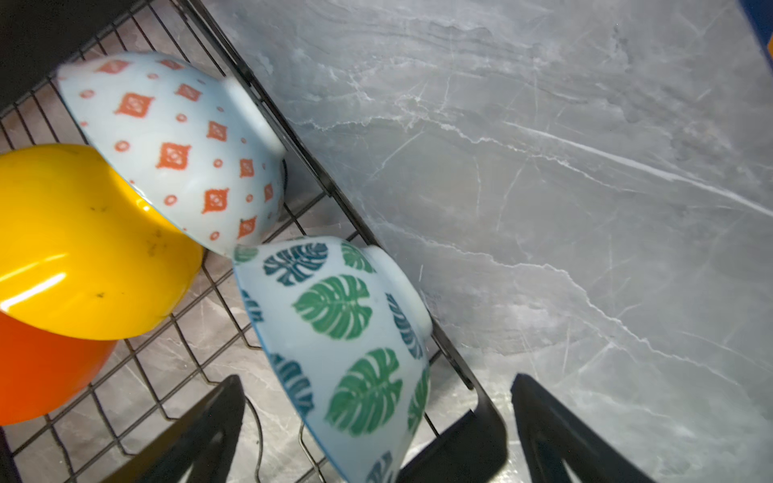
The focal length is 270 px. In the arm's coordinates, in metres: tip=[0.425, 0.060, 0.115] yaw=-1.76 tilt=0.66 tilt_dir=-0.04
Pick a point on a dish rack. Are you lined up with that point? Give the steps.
Dish rack: at (465, 455)
Going straight down, the gripper lands at: (380, 390)
Error right in the image ≈ 0.038 m
Error up in the image ≈ -0.046 m
Image right, in the arm's axes = (cos(yaw), sin(yaw)) = (cos(-1.76), sin(-1.76)) = (-0.188, -0.982)
Image up, in the arm's axes = (-sin(yaw), cos(yaw)) = (0.982, -0.188)
Move = error right × image right + error up × image up = 0.038 × (-0.188, -0.982) + (-0.046) × (0.982, -0.188) = (-0.052, -0.029) m
Target = tip + move = (0.425, 0.060) + (-0.052, -0.029) = (0.373, 0.031) m
Length of the move = √((-0.052)² + (-0.029)²) = 0.060 m
Lined up (within 0.02 m)? 0.060 ≥ 0.02, so no
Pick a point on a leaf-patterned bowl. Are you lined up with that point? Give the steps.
Leaf-patterned bowl: at (339, 316)
Going straight down, the gripper lands at: (380, 390)
Error right in the image ≈ -0.013 m
Error up in the image ≈ 0.024 m
Image right, in the arm's axes = (cos(yaw), sin(yaw)) = (cos(-1.76), sin(-1.76)) = (-0.188, -0.982)
Image up, in the arm's axes = (-sin(yaw), cos(yaw)) = (0.982, -0.188)
Move = error right × image right + error up × image up = -0.013 × (-0.188, -0.982) + 0.024 × (0.982, -0.188) = (0.026, 0.008) m
Target = tip + move = (0.425, 0.060) + (0.026, 0.008) = (0.451, 0.068) m
Length of the move = √(0.026² + 0.008²) = 0.027 m
Lined up (within 0.02 m)? 0.027 ≥ 0.02, so no
